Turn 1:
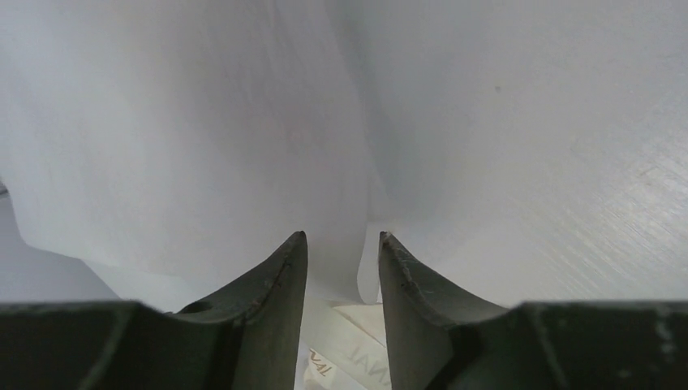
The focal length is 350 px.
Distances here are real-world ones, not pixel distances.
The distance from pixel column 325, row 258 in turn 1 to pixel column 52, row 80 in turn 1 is 10.1in.
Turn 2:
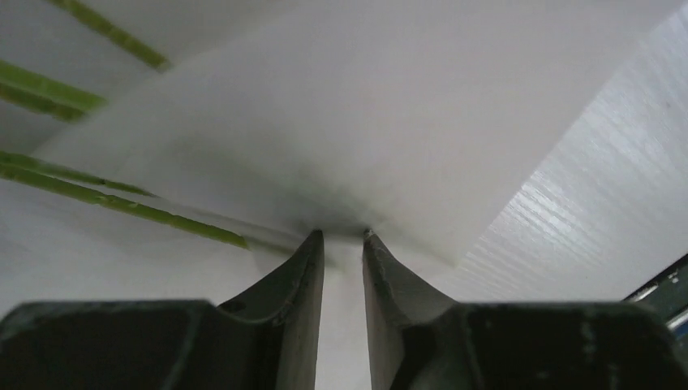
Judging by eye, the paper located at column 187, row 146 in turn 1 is 8.5in from the camera.
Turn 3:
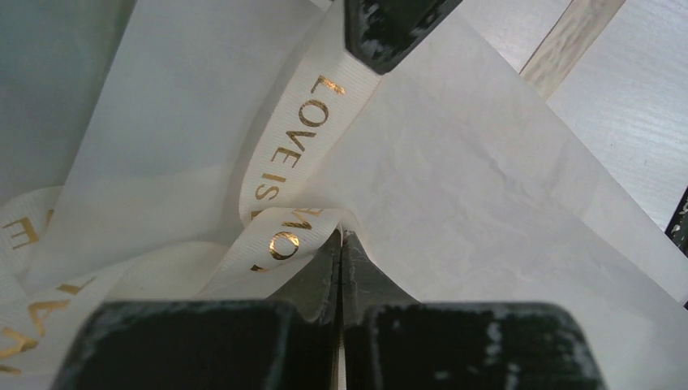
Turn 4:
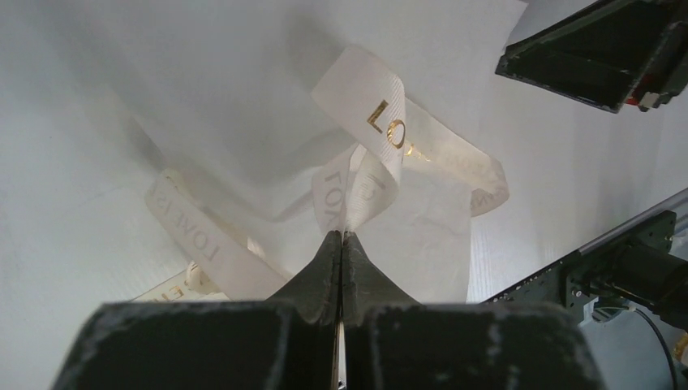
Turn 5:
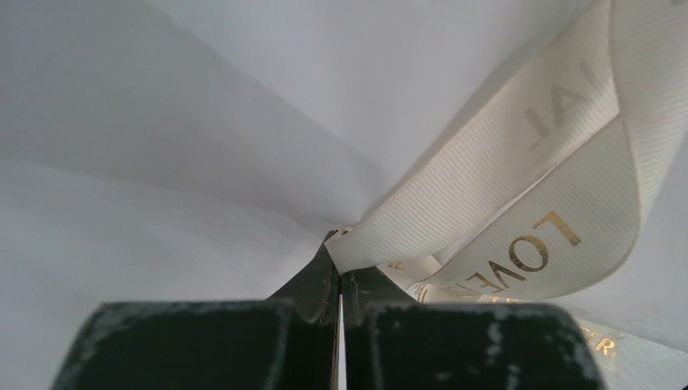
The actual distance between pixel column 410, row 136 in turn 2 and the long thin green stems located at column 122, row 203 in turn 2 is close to 4.3in.
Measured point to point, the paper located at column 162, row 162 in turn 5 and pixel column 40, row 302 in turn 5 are 4.7in apart.
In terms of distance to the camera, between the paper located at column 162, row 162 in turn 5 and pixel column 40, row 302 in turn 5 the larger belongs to pixel column 40, row 302 in turn 5.
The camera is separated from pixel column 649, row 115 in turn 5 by 5.0in.
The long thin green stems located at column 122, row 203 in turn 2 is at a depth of 5.0in.
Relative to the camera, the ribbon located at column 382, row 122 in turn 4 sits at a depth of 6.4in.
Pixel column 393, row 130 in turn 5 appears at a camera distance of 6.5in.
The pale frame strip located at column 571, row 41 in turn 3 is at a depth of 8.2in.
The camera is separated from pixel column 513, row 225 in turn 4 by 14.6in.
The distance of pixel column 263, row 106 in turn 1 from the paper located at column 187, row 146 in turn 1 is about 3.0in.
